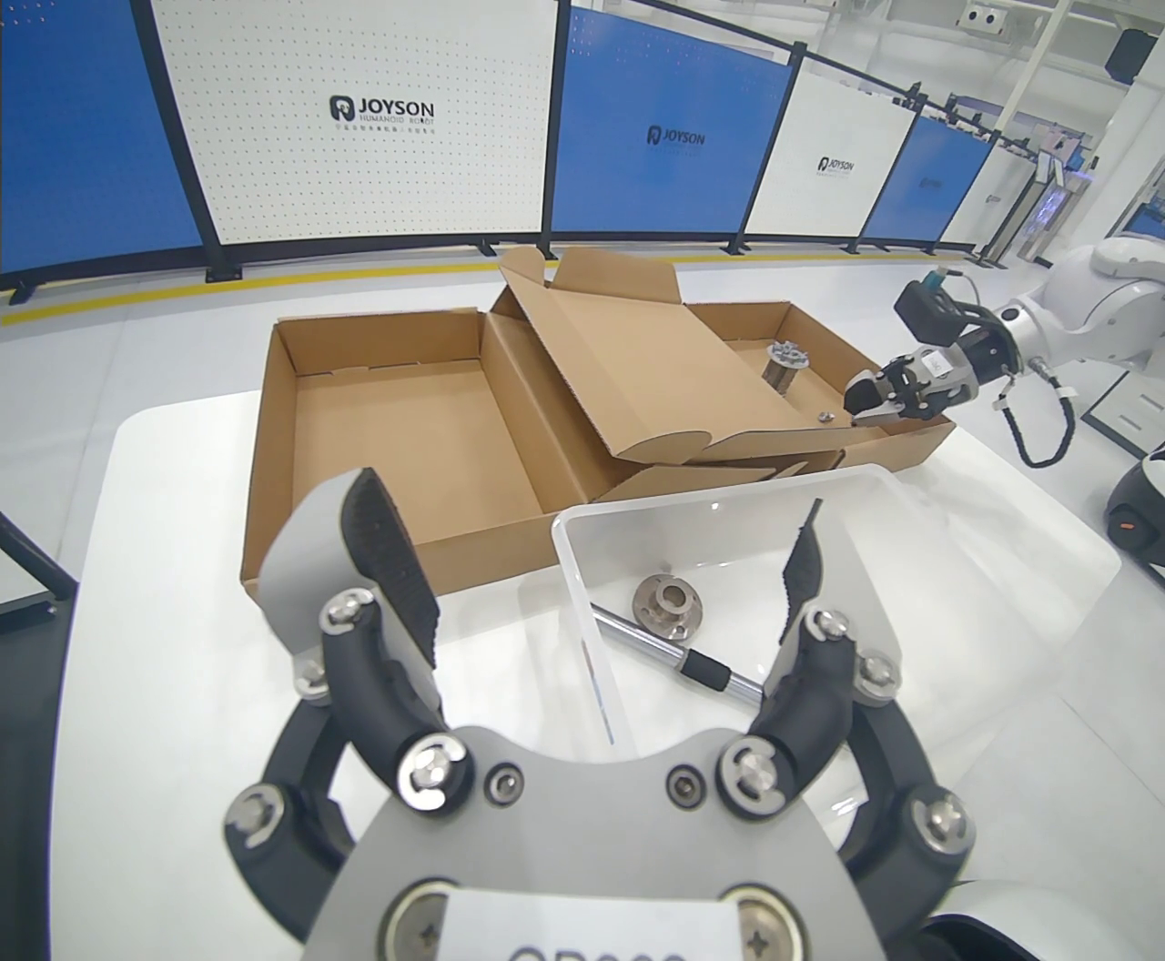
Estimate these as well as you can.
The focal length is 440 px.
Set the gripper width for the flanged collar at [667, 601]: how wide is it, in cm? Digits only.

6

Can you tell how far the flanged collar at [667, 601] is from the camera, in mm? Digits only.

346

